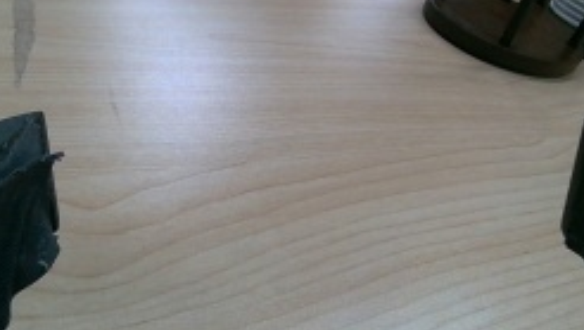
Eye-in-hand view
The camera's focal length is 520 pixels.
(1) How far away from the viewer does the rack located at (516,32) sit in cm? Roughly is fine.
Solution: Estimated at 32 centimetres.
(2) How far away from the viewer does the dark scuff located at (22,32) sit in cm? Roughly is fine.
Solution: Estimated at 22 centimetres.
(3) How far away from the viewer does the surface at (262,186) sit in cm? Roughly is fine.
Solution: Estimated at 19 centimetres.
